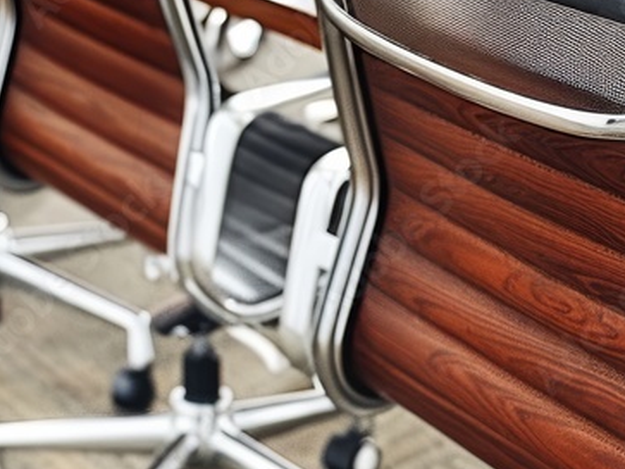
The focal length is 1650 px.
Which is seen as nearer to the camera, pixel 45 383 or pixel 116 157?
pixel 116 157

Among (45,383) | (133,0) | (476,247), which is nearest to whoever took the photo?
(476,247)

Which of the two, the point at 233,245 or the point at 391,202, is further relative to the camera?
the point at 233,245

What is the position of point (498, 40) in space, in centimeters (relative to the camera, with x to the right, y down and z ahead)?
(14, -15, 130)

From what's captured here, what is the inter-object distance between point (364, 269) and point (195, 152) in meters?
0.33

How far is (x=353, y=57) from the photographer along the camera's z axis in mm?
1510

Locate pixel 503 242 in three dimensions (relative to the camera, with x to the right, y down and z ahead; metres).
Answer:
(0.17, 0.01, 1.47)

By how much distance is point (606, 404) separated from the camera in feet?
4.70

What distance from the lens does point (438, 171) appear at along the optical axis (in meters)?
1.52

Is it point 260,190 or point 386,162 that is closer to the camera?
point 386,162

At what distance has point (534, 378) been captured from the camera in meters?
1.49

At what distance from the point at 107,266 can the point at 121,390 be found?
49 cm

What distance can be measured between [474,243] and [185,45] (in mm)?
517

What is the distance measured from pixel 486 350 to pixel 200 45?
1.81 feet

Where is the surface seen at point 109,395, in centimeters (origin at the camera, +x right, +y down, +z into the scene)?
(-33, 26, 270)

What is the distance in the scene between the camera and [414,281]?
5.27 feet

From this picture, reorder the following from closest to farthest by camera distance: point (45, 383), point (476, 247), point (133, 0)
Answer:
point (476, 247), point (133, 0), point (45, 383)

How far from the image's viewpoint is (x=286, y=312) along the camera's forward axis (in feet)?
5.65

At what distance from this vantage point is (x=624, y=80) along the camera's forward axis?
47.7 inches

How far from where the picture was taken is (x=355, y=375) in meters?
1.71

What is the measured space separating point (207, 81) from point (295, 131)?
0.36m

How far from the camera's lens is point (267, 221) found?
2.05 meters

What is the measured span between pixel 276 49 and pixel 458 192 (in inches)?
104
